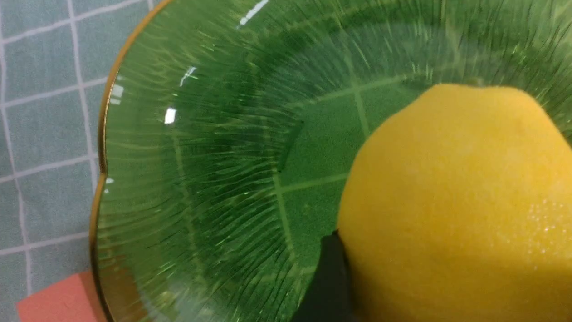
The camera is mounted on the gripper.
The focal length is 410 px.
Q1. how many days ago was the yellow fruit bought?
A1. Can't tell from a photo when it was bought.

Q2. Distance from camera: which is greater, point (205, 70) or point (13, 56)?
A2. Probably point (13, 56).

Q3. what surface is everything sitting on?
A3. It's a grey-green cloth with a white grid pattern.

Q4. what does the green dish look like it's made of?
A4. clear tinted glass, or similar plastic

